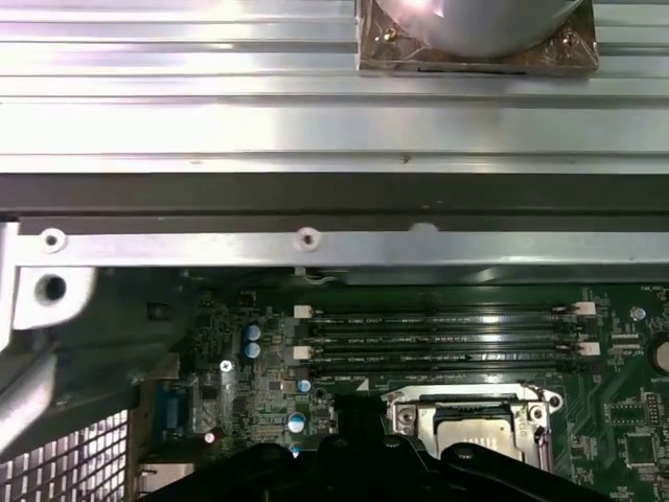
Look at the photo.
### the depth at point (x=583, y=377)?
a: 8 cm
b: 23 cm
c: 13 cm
b

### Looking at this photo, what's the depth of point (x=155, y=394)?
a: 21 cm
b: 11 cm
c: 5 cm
a

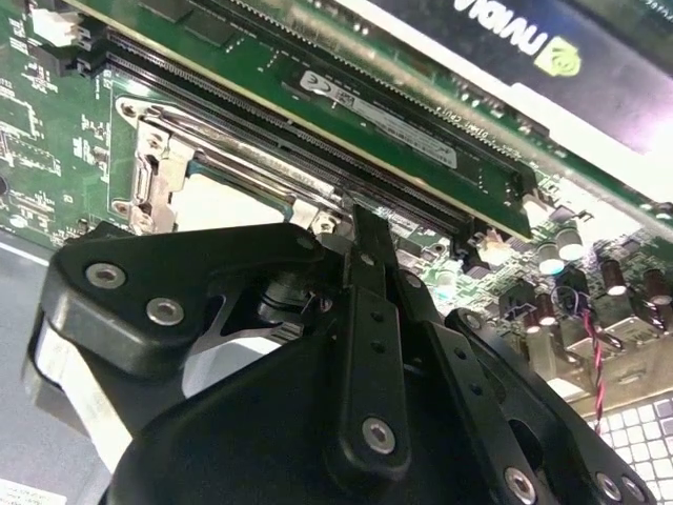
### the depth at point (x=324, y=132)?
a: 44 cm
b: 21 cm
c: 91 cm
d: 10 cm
d

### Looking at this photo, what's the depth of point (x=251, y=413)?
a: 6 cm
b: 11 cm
a

